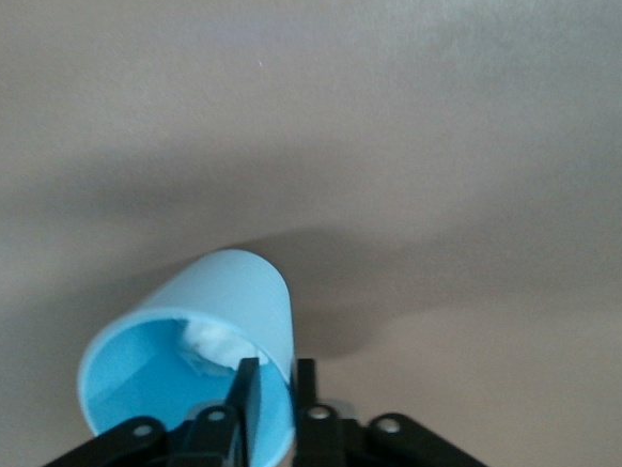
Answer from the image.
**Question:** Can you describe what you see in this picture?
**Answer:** A light blue cup with something white and crumpled inside is at my black gripper's fingers, against a plain greyish-beige surface with soft shadows.

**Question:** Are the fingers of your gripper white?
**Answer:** No, they're black.

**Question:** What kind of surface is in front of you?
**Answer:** A plain, greyish-beige surface

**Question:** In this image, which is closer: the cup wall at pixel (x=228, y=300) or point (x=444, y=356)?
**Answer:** Should be the cup wall at pixel (x=228, y=300).

